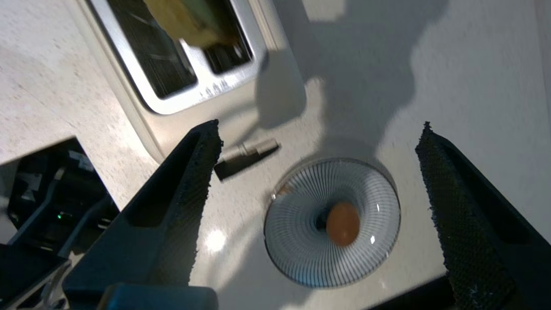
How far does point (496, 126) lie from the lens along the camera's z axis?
1.422ft

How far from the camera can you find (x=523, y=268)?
0.069 m

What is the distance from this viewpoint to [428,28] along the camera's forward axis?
0.386 meters

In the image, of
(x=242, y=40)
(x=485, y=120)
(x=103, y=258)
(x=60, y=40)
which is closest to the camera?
(x=103, y=258)

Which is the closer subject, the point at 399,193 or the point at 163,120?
the point at 163,120

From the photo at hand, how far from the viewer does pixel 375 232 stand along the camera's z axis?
44.1 centimetres

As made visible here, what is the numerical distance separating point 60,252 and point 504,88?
0.981m

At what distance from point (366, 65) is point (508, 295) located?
35.5 cm

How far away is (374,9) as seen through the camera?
37.3cm

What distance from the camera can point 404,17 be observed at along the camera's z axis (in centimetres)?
38.0

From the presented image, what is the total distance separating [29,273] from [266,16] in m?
0.814

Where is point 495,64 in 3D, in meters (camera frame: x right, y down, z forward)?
(0.280, -0.115, 0.409)

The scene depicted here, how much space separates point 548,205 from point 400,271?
24.6cm

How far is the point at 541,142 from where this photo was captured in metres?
0.449

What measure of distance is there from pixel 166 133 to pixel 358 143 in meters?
0.264

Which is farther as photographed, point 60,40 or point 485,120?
point 485,120

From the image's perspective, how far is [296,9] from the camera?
36.5 cm

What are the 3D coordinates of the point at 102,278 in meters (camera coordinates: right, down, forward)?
(-0.034, 0.024, 0.065)

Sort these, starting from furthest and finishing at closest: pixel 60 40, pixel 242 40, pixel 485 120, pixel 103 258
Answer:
pixel 485 120, pixel 60 40, pixel 242 40, pixel 103 258

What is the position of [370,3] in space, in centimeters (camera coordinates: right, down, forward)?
(10.7, -17.3, 37.1)

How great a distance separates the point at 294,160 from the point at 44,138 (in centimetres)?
28.3

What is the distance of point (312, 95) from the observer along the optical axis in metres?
0.395

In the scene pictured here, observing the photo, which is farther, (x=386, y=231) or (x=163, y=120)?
(x=386, y=231)
